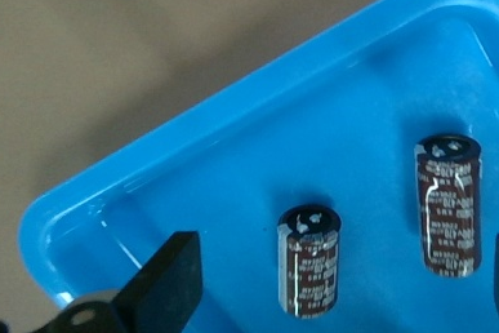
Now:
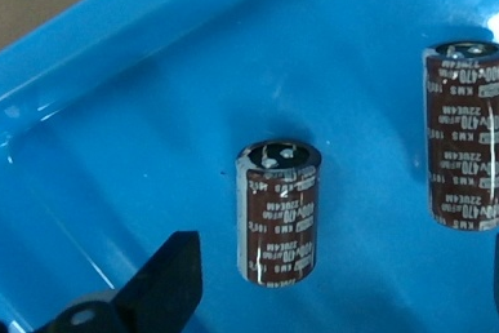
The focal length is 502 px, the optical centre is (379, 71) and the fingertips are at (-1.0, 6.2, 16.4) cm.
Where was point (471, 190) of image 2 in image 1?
[451, 249]
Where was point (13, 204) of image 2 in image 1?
[106, 254]
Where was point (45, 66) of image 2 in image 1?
[141, 165]
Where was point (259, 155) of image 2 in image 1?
[295, 222]
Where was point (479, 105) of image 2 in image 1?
[455, 191]
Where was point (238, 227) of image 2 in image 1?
[279, 273]
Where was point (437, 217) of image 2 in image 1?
[427, 266]
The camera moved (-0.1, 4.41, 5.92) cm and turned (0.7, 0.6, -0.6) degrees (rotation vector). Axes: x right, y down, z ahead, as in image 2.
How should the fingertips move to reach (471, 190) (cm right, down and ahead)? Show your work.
Match in image 1: (451, 249)
Lens distortion: small
Without the rotation = (451, 249) rotated by (-0.7, -0.6, 0.6) degrees = (444, 256)
Disparity in y = 256 - 190 = 66 px
Pixels from centre = 256 - 71 = 185 px
Depth = (focal length * move down - pixels from centre * move ahead) / disparity = (502 * 4.41 - 185 * 5.92) / 66 = (2213.82 - 1095.2) / 66 = 1118.62 / 66 = 16.9 cm
Right of the camera = (x - centre x) * depth / focal length = (471 - 379) * 16.9 / 502 = 3.1 cm
Down from the camera = (y - centre y) * depth / focal length = (190 - 71) * 16.9 / 502 = 4.0 cm
From the fingertips = (right, down, depth) - fingertips = (3.1, 4.0, 16.9) - (-1.0, 6.2, 16.4) = (4.1, -2.2, 0.5) cm
Between the fingers? no
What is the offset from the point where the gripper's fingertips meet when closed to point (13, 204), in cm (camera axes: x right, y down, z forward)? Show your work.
Match in image 1: (106, 254)
Lens distortion: small
Without the rotation = (106, 254) rotated by (-0.7, -0.6, 0.6) degrees = (96, 259)
Disparity in x = 96 - 13 = 83 px
Pixels from centre = 96 - 379 = -283 px
Depth = (focal length * move right - pixels from centre * move ahead) / disparity = (502 * (-0.1) - (-283) * 5.92) / 83 = (-50.2 - (-1675.36)) / 83 = 1625.16 / 83 = 19.6 cm
Right of the camera: about -14.5 cm
Down from the camera: about 5.3 cm
From the fingertips = (right, down, depth) - fingertips = (-14.5, 5.3, 19.6) - (-1.0, 6.2, 16.4) = (-13.5, -0.9, 3.2) cm
Between the fingers? no
